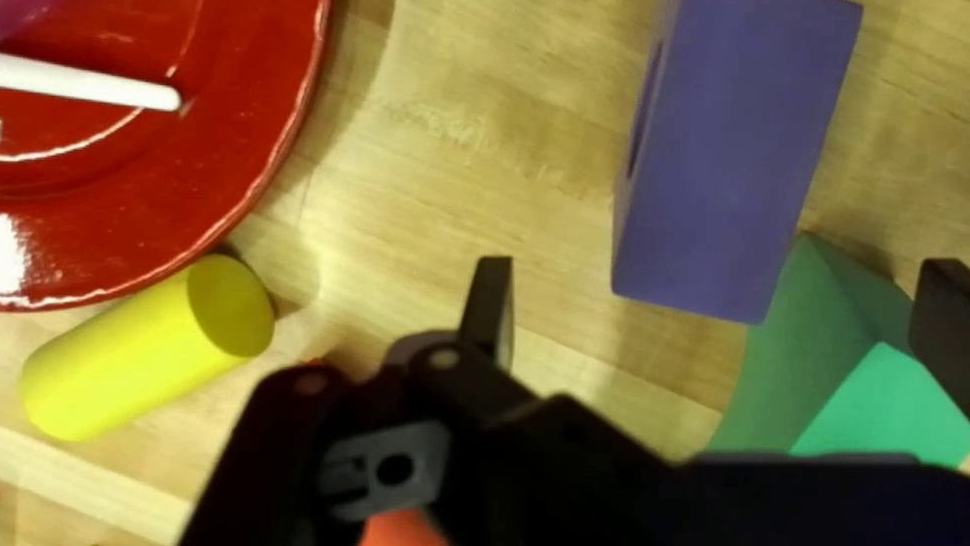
Q1. Give your best guess for how wide the yellow cylinder is. No need to be exact. Write numbers in words.
A1. four centimetres

Q2. What's the z-distance of the green arch block from the camera? No need to be exact. Write numbers in words.
A2. twenty centimetres

